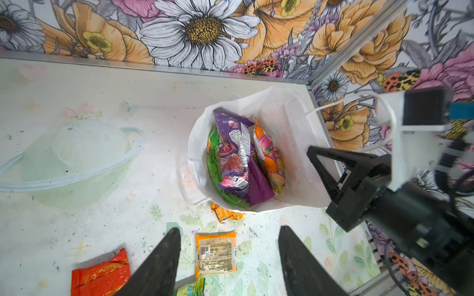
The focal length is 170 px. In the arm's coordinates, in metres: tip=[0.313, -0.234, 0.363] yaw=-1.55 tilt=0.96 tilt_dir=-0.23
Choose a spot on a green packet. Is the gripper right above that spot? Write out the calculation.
Green packet: pixel (232, 199)
Spot straight below the gripper: (179, 232)
Gap right in the picture ≈ 0.067 m
Gap up in the picture ≈ 0.047 m
Picture right, in the arm's axes = (cos(yaw), sin(yaw)) = (cos(-1.55), sin(-1.55)) = (0.021, -1.000)
Picture up, in the arm's axes = (-sin(yaw), cos(yaw)) = (1.000, 0.021)
Move = gap right · picture right + gap up · picture up = 0.067 · (0.021, -1.000) + 0.047 · (1.000, 0.021) = (0.048, -0.066) m
Target = tip + move = (0.313, -0.234) + (0.048, -0.066) = (0.361, -0.300) m
Length of the move = √(0.048² + (-0.066)²) = 0.082 m
Lined up (within 0.02 m)? 0.082 ≥ 0.02, so no
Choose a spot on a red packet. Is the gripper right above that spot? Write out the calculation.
Red packet: pixel (101, 280)
Spot straight below the gripper: (179, 232)
Gap right in the picture ≈ -0.130 m
Gap up in the picture ≈ -0.071 m
Picture right, in the arm's axes = (cos(yaw), sin(yaw)) = (cos(-1.55), sin(-1.55)) = (0.021, -1.000)
Picture up, in the arm's axes = (-sin(yaw), cos(yaw)) = (1.000, 0.021)
Move = gap right · picture right + gap up · picture up = -0.130 · (0.021, -1.000) + (-0.071) · (1.000, 0.021) = (-0.074, 0.129) m
Target = tip + move = (0.313, -0.234) + (-0.074, 0.129) = (0.239, -0.105) m
Length of the move = √((-0.074)² + 0.129²) = 0.149 m
Lined up (within 0.02 m)? 0.149 ≥ 0.02, so no
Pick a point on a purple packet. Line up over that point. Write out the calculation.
Purple packet: pixel (234, 145)
Spot straight below the gripper: (179, 232)
Gap right in the picture ≈ 0.055 m
Gap up in the picture ≈ 0.121 m
Picture right, in the arm's axes = (cos(yaw), sin(yaw)) = (cos(-1.55), sin(-1.55)) = (0.021, -1.000)
Picture up, in the arm's axes = (-sin(yaw), cos(yaw)) = (1.000, 0.021)
Move = gap right · picture right + gap up · picture up = 0.055 · (0.021, -1.000) + 0.121 · (1.000, 0.021) = (0.122, -0.052) m
Target = tip + move = (0.313, -0.234) + (0.122, -0.052) = (0.435, -0.286) m
Length of the move = √(0.122² + (-0.052)²) = 0.133 m
Already lined up (within 0.02 m)? 0.133 ≥ 0.02, so no
